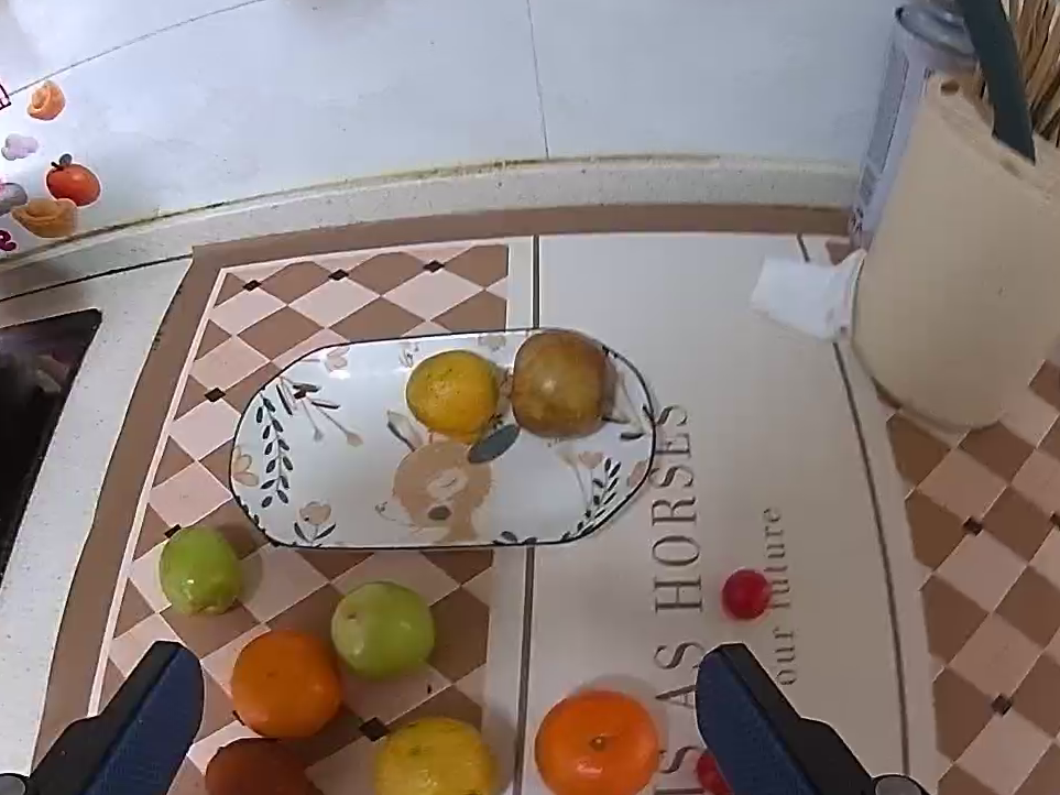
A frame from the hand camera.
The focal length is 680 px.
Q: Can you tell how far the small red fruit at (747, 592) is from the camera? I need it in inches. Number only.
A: 13.6
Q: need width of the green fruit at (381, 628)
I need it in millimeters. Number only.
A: 54
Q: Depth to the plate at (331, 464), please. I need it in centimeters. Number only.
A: 45.7
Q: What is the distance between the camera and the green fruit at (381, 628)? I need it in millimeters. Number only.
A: 345
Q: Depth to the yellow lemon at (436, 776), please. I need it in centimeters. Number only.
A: 29.8
